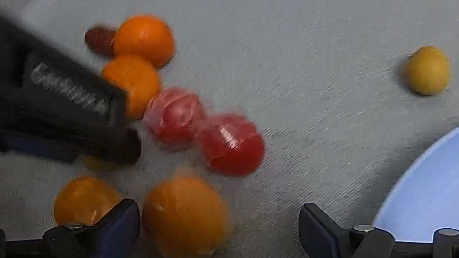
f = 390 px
- If a person looks straight into the lens, is the yellow fruit at (x=426, y=73) on their right side relative to the plastic-wrapped orange at (x=187, y=220)?
- no
- If the yellow fruit at (x=426, y=73) tows the plastic-wrapped orange at (x=187, y=220) behind it, which way is the pair heading in the image, right or left?
- right
